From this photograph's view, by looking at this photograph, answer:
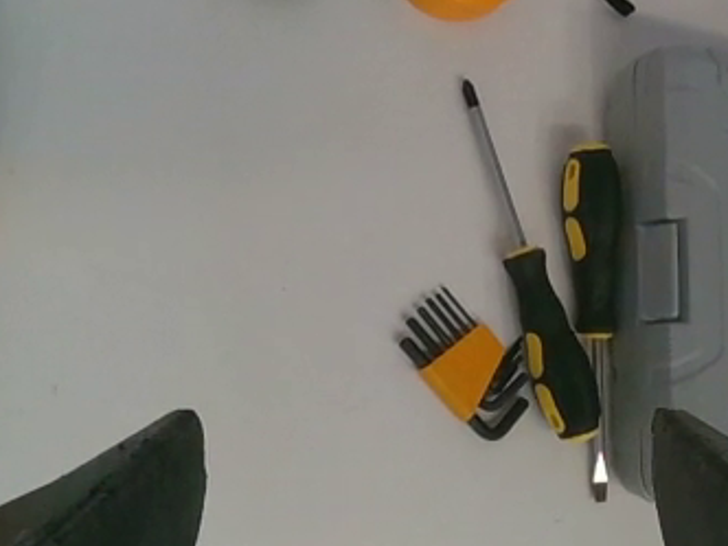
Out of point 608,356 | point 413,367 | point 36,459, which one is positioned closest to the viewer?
point 36,459

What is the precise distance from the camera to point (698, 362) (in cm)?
34.2

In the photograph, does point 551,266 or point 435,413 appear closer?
point 435,413

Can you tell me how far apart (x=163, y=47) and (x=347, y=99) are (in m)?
0.071

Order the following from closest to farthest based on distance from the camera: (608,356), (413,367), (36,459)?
1. (36,459)
2. (413,367)
3. (608,356)

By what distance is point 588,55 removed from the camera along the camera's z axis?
1.287ft

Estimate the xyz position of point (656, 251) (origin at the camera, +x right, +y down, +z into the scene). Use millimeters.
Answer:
(124, -9, 352)

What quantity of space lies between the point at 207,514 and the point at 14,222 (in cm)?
11.7

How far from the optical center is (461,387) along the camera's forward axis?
1.115 ft

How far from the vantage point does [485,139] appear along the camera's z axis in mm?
363

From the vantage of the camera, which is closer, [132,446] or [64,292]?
[132,446]

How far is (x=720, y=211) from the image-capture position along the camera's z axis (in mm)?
354

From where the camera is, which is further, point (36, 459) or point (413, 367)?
point (413, 367)

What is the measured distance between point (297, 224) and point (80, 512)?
0.229 m

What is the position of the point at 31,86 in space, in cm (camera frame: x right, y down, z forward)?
(-10.8, -6.0, 29.3)

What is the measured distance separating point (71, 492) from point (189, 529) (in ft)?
0.123

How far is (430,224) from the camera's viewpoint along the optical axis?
349 millimetres

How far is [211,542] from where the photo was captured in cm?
29.9

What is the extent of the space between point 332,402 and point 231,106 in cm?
11.5

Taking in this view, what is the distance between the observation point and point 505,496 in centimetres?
35.0

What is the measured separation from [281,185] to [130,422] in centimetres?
10.1

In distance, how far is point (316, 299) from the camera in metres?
0.325

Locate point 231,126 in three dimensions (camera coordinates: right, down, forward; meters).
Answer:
(-0.047, -0.053, 0.319)
